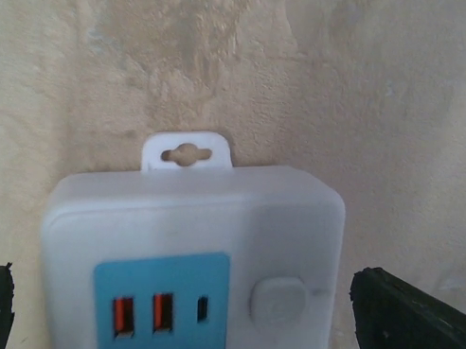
**Sideways adjustment for the white charger?**
The left/right gap between the gripper fingers and the white charger measures 0.3cm to the right.

